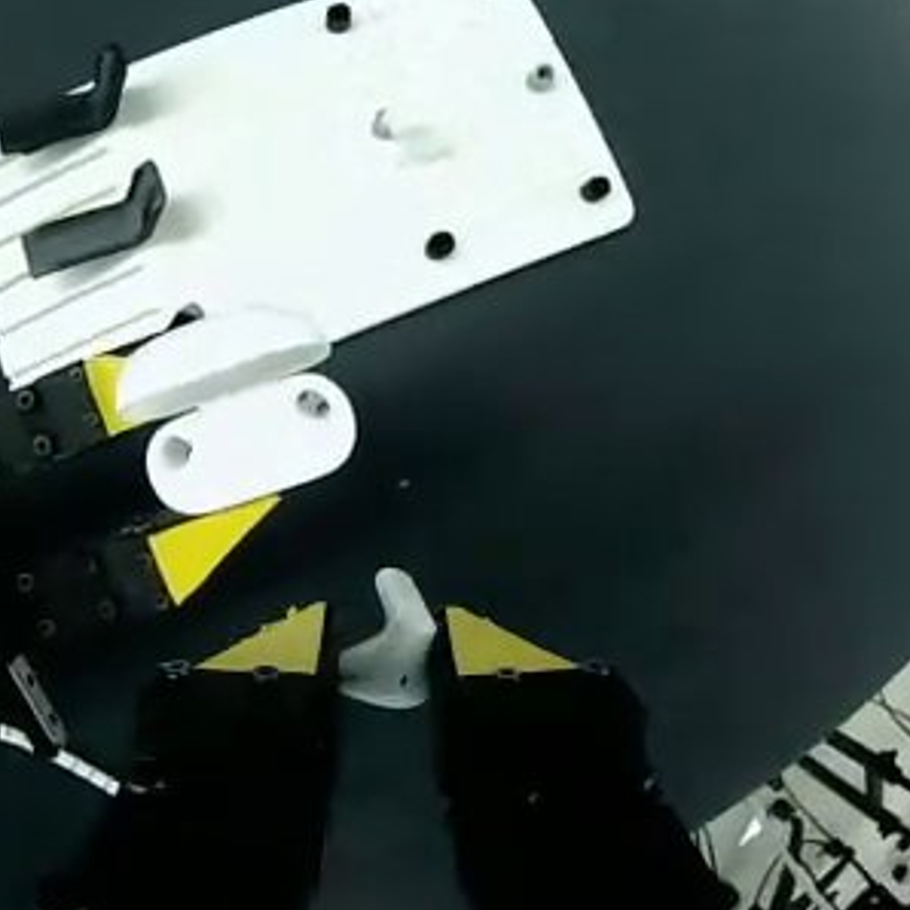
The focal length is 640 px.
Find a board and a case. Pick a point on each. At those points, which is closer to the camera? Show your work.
Board: at (377, 90), depth ≈ 27.5 cm
Case: at (248, 450), depth ≈ 14.2 cm
Comparison: 14.2 < 27.5
Closer: case
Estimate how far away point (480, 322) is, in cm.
28.4
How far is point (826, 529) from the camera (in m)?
0.30
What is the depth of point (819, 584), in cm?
30.3
